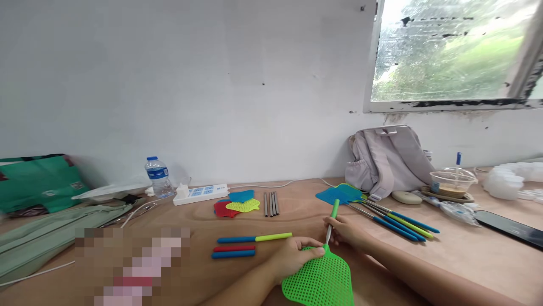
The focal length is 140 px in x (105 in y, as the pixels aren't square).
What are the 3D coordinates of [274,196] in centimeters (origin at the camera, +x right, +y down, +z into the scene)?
(-0.4, 22.6, 55.3)

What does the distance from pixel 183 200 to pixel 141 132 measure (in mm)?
458

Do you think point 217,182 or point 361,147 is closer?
point 361,147

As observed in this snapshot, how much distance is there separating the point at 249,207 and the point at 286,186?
215mm

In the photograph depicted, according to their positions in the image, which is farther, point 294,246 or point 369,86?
point 369,86

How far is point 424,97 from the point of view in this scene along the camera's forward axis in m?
0.722

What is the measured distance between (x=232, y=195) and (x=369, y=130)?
718 mm

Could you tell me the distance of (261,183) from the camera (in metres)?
0.669

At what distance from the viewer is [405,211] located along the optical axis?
43.2 centimetres

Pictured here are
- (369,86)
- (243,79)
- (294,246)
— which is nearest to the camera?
(294,246)

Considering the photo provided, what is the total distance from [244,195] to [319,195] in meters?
0.310

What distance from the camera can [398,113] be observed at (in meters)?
0.688

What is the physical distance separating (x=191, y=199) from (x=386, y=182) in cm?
74.2

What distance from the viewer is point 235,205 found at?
1.608 feet

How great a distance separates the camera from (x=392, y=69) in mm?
5558

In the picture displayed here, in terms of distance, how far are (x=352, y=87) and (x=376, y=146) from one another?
1.221ft

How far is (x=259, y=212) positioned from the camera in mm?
453

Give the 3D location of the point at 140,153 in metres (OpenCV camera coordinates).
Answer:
(-0.652, -0.008, 0.656)

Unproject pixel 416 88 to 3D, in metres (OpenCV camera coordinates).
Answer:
(0.739, -0.457, 0.708)

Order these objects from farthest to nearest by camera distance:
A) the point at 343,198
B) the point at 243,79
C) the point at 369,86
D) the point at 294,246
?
the point at 369,86 → the point at 243,79 → the point at 343,198 → the point at 294,246

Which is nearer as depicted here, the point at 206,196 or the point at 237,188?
the point at 206,196

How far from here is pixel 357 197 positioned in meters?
0.503

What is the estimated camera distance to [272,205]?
48.6 cm
